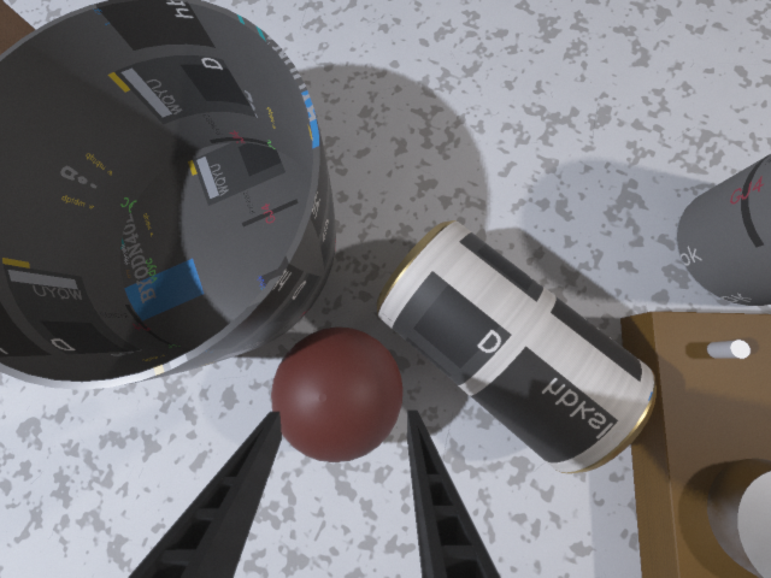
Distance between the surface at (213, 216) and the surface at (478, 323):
19.2 cm
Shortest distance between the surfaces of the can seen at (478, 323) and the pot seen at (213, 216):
3.4 cm
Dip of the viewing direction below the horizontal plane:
78 degrees
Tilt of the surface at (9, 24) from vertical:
0 degrees
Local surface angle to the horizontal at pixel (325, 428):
23 degrees
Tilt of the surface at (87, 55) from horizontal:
83 degrees
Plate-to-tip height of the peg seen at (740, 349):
1.4 cm
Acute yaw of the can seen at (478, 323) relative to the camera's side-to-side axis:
41 degrees
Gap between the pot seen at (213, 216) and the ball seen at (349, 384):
1.2 cm
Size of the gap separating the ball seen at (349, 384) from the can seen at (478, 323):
1.0 cm
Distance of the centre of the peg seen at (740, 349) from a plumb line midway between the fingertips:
17.2 cm
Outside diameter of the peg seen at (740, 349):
0.8 cm
